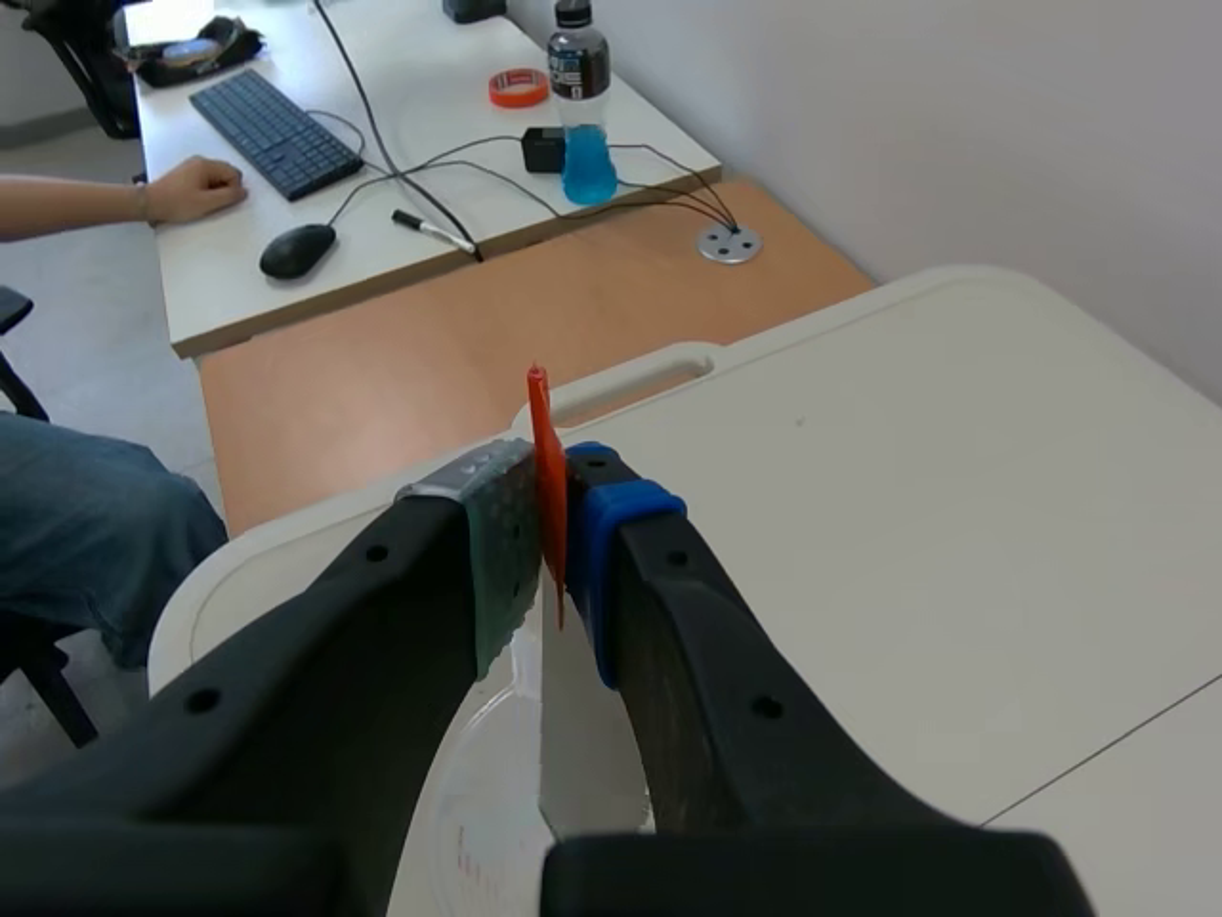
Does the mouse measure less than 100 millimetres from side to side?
yes
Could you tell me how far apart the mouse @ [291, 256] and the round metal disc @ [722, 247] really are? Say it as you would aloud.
five hundred millimetres
